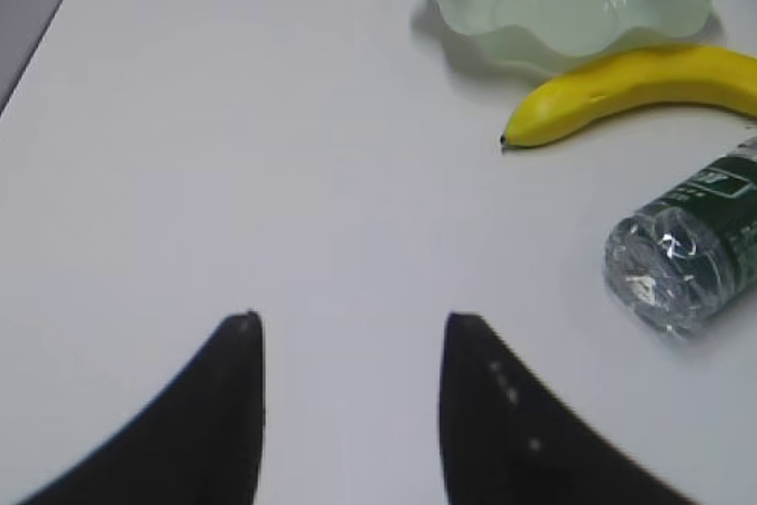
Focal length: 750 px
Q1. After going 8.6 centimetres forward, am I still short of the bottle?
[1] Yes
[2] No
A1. 1

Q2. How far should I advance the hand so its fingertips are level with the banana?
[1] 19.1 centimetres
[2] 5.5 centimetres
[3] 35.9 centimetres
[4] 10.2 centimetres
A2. 3

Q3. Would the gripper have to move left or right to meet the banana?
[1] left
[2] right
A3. 2

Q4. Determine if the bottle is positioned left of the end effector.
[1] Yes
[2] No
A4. 2

